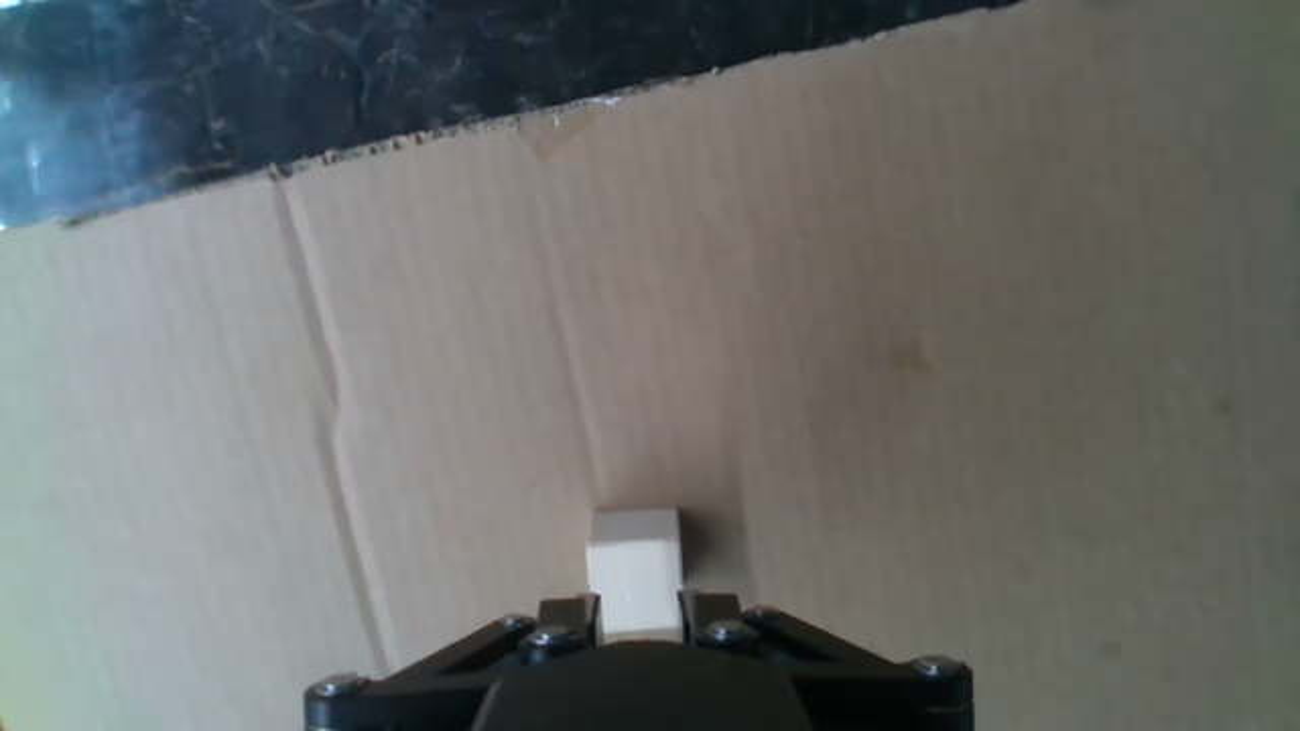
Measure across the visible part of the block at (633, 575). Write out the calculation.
True size ≈ 3.1 cm
Edge pixels: (587, 578), (682, 572)
Apparent size = √((682 − 587)² + (578 − 572)²) = 95 px
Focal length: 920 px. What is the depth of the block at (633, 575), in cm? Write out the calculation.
Distance = focal length × true size ÷ apparent size = 920 × 3.1 ÷ 95 = 30.0 cm
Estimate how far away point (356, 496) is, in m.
0.318
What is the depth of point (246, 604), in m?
0.324
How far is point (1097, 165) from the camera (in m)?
0.299
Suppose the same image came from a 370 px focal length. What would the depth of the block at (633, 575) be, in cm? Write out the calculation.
Distance = focal length × true size ÷ apparent size = 370 × 3.1 ÷ 95 = 12.1 cm
